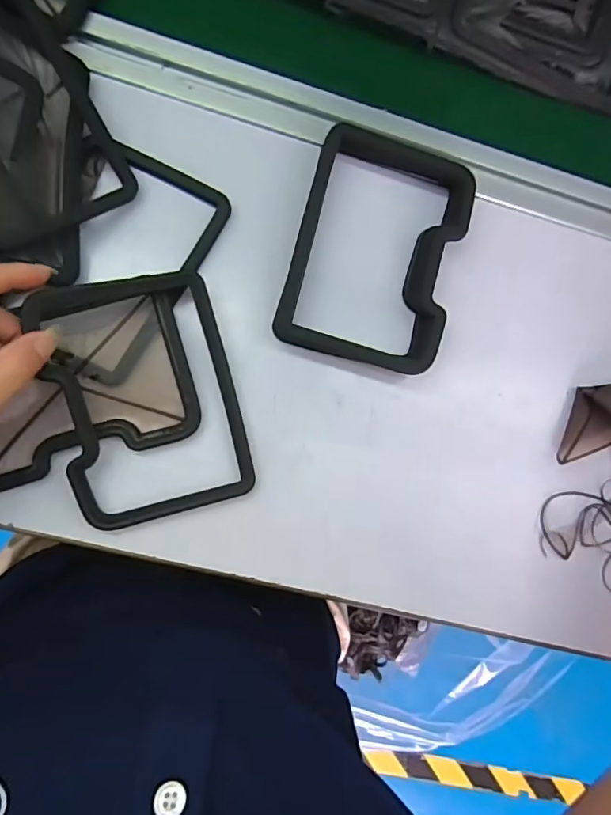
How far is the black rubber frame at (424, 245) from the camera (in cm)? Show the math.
Opposite edges: (405, 143), (345, 360)
True size ≈ 15.3 cm
Apparent size = √((405 − 345)² + (360 − 143)²) = 225 px
Focal length ≈ 490 px
Depth = focal length × true size / apparent size = 490 × 15.3 / 225 = 33.3 cm
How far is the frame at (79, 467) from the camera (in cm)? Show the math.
Opposite edges: (108, 281), (172, 514)
True size ≈ 14.6 cm
Apparent size = √((172 − 108)² + (514 − 281)²) = 242 px
Depth = focal length × true size / apparent size = 490 × 14.6 / 242 = 29.6 cm
